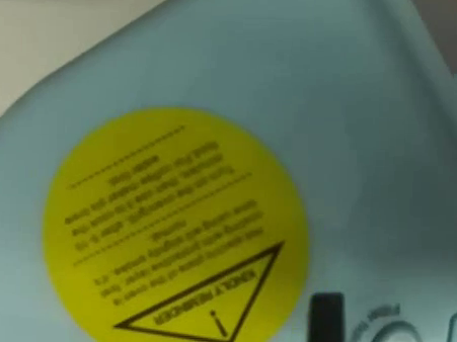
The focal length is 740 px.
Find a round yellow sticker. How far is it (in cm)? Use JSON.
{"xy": [177, 240], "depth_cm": 17.6}
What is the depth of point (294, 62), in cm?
16.7
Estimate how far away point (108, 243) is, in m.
0.177
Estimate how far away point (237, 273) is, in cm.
17.6
